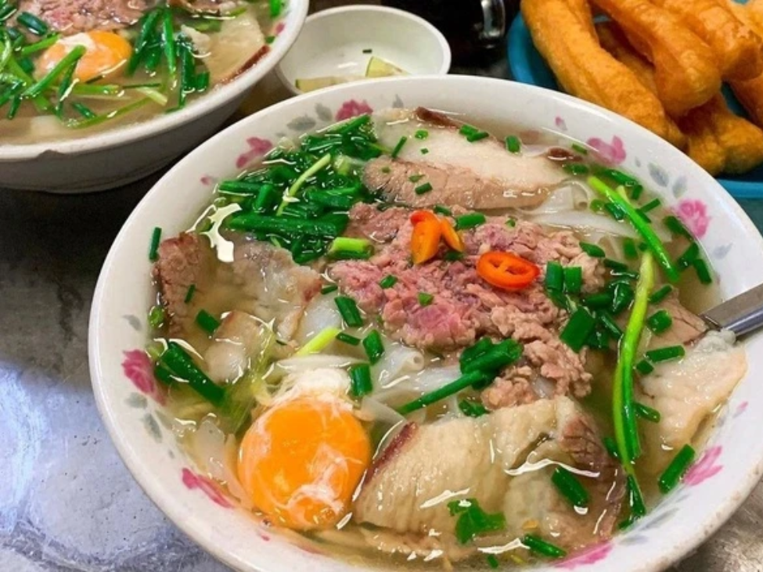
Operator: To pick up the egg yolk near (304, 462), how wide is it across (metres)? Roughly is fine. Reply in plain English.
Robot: I'd estimate 0.04 metres.
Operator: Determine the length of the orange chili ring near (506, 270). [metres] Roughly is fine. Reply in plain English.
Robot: close to 0.02 metres
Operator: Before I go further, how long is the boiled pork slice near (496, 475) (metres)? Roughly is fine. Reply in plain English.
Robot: 0.07 metres.
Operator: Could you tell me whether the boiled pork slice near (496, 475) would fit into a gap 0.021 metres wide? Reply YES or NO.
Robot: NO
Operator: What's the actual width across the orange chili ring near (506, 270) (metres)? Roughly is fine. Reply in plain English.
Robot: Approximately 0.01 metres.
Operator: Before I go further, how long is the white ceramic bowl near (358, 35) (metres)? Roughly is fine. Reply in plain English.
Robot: I make the white ceramic bowl near (358, 35) about 0.08 metres.
